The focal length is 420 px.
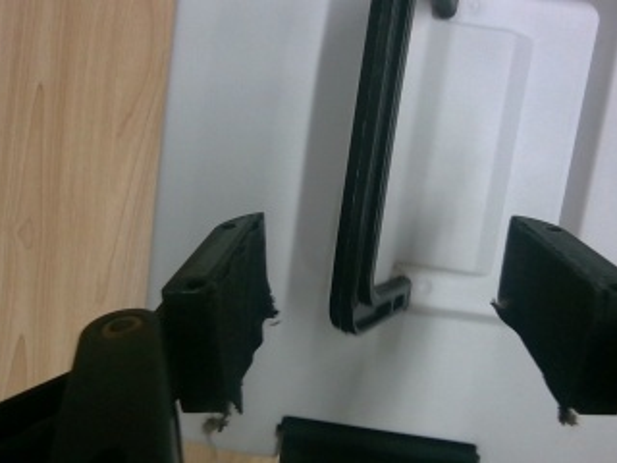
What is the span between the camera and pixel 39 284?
0.31 m

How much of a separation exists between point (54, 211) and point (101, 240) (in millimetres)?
38

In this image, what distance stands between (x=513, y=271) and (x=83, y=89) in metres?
0.30

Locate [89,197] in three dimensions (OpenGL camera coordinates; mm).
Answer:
(-149, 23, -299)

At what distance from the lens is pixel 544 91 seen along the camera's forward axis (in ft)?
0.43

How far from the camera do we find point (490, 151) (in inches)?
5.28

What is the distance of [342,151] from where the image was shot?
138 millimetres

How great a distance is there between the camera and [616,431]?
4.78 inches

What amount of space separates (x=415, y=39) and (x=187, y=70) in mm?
76

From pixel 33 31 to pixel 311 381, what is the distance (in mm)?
300

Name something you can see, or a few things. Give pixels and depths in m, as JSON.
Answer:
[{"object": "black handle", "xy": [373, 163], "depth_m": 0.090}]

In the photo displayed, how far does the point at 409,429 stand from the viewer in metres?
0.14

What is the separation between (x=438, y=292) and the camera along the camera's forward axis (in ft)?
0.45

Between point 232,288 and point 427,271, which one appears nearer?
point 232,288

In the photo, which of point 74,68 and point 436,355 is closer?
point 436,355

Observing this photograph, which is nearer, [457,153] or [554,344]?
[554,344]

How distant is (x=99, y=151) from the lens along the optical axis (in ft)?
0.97

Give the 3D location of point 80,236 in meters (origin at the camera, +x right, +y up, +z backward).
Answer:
(-0.157, -0.003, -0.303)
